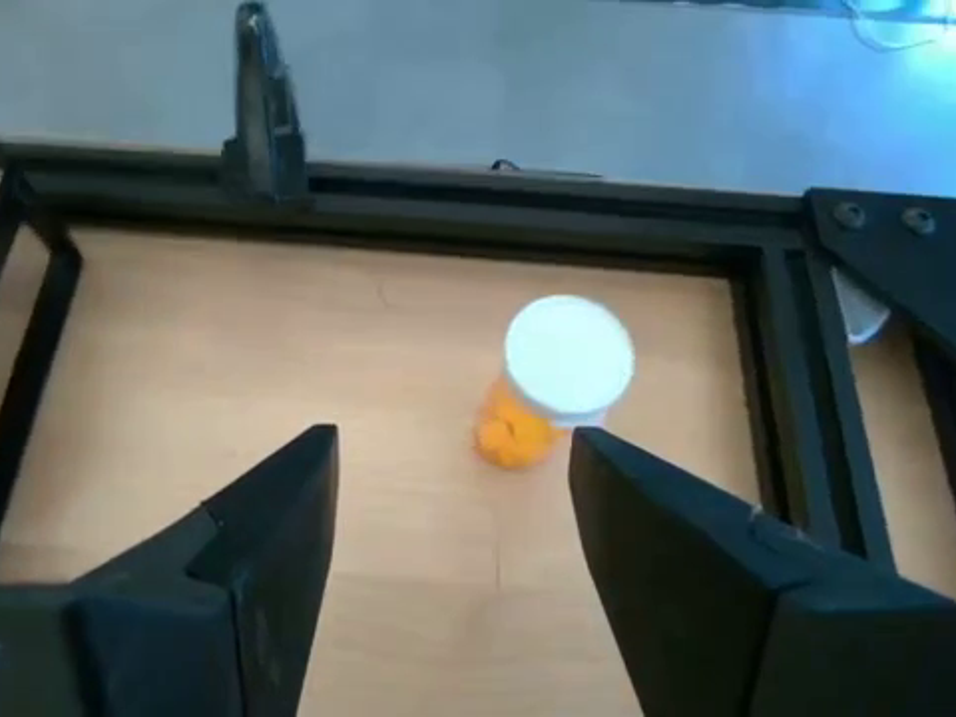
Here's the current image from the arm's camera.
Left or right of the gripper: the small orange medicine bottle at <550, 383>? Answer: right
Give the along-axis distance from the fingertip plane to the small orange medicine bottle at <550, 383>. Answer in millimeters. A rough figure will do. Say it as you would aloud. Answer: twenty-two millimetres
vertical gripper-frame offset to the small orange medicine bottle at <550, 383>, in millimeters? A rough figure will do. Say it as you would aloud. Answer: up: six millimetres
